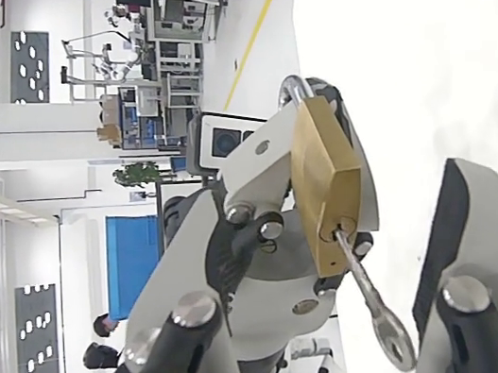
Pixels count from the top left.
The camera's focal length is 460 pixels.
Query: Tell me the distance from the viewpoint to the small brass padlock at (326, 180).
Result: The small brass padlock at (326, 180) sits about 0.147m away.
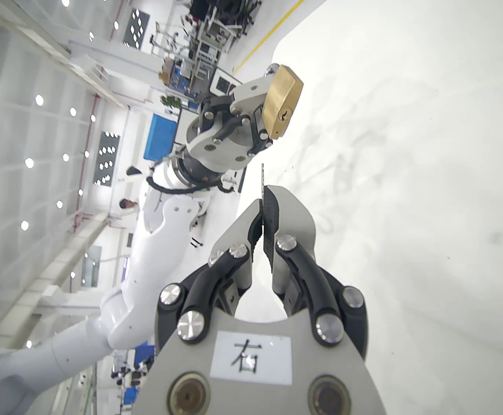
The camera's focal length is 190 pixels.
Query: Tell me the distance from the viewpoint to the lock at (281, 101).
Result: The lock at (281, 101) sits about 0.160m away.
